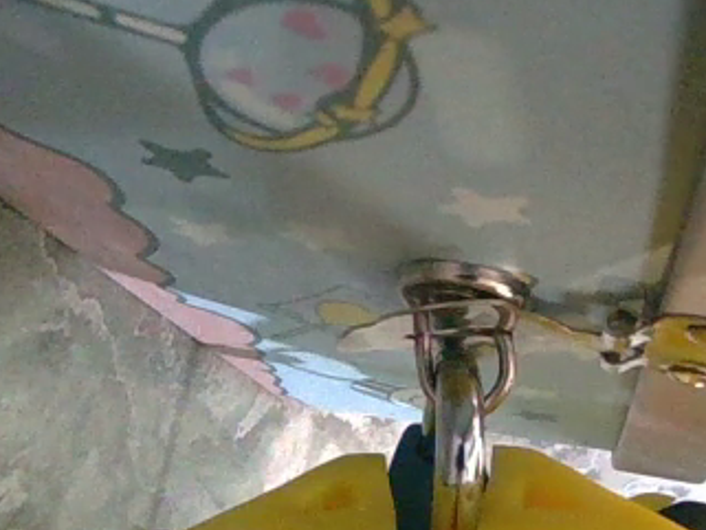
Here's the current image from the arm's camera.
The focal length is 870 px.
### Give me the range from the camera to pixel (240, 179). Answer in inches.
2.7 inches

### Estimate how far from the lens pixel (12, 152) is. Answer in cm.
7.1 centimetres

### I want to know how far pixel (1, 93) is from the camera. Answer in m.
0.061 metres

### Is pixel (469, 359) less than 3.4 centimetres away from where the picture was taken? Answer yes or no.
no

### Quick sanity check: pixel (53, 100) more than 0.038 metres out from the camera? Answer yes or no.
yes

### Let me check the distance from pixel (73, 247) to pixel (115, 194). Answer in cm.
2.1 centimetres

